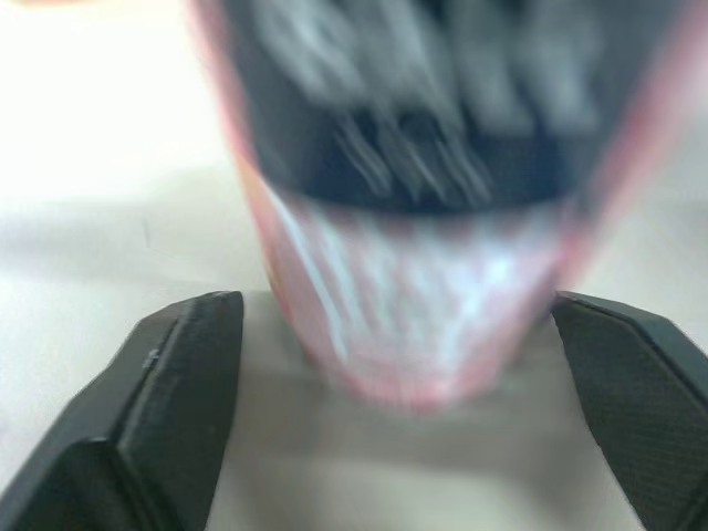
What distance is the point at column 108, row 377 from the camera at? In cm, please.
about 6.2 cm

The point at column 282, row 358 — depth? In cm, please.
about 9.2 cm

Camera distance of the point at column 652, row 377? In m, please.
about 0.066 m

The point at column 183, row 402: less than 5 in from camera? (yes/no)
yes

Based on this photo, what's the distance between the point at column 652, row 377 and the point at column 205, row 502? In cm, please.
about 7.4 cm

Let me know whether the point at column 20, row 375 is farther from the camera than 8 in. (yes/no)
no

